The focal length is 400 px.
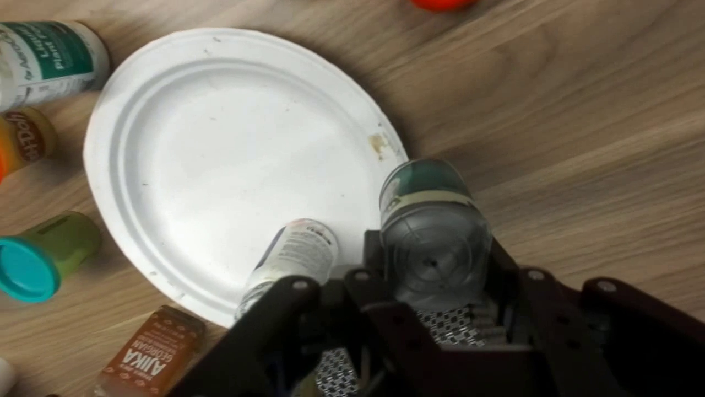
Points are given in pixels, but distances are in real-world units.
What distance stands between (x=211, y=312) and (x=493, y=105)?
24.8 centimetres

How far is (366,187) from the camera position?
262 millimetres

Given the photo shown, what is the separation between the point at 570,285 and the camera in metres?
0.272

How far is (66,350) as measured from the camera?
1.275 ft

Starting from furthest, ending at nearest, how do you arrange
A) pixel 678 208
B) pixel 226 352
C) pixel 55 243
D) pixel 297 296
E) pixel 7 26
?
pixel 55 243 → pixel 678 208 → pixel 7 26 → pixel 297 296 → pixel 226 352

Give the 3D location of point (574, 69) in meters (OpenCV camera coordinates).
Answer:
(0.117, -0.070, 0.215)

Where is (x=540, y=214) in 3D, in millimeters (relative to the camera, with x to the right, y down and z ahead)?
(117, 9, 254)

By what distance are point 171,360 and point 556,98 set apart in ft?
1.029

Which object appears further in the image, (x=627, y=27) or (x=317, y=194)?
(x=317, y=194)

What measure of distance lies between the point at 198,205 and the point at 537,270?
9.24 inches

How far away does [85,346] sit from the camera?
0.382 metres

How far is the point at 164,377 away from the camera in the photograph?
29.2cm

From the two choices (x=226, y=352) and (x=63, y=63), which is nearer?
(x=226, y=352)

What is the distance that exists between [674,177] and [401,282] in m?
0.189

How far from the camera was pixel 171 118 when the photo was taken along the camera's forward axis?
0.262 metres

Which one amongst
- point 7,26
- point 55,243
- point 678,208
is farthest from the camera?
point 55,243

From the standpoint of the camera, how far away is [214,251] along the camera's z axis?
0.304 metres

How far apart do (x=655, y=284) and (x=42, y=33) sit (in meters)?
0.391

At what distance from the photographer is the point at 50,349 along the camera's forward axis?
1.286 feet

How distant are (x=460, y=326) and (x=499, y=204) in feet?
0.262

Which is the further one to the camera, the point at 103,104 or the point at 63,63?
the point at 103,104

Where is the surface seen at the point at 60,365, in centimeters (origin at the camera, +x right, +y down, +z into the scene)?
(-29.1, 16.3, 40.0)

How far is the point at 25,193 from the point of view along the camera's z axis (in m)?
0.312
